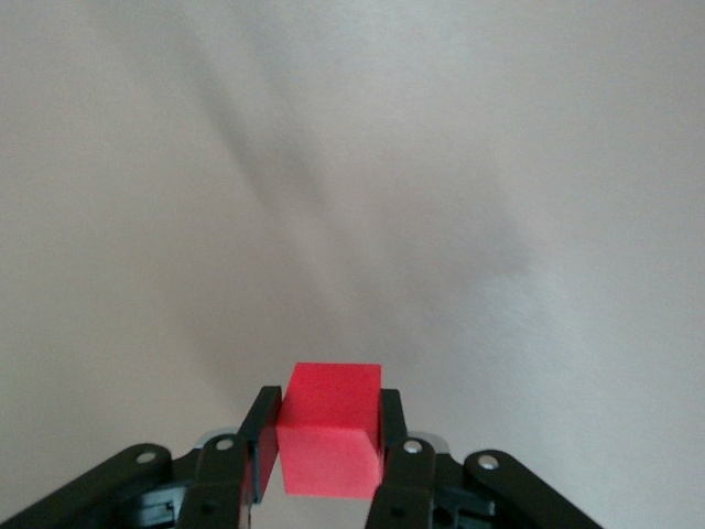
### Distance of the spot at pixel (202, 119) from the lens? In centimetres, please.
~24.2 centimetres

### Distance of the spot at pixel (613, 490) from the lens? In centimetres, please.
~32.5 centimetres

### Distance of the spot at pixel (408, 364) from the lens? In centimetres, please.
~29.6 centimetres

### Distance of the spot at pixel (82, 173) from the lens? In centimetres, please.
~26.3 centimetres

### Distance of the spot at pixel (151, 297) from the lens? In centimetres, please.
~29.4 centimetres

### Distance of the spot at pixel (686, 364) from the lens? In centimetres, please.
~27.6 centimetres

